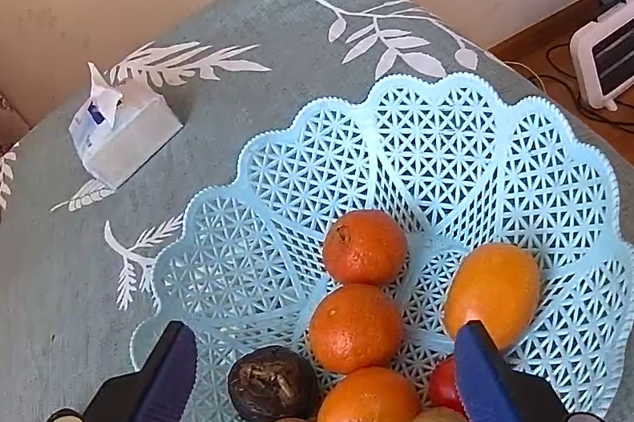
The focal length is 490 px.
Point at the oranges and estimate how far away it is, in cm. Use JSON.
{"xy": [355, 328], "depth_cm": 19.2}
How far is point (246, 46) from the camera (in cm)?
50.3
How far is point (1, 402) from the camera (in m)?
0.320
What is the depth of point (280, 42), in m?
0.468
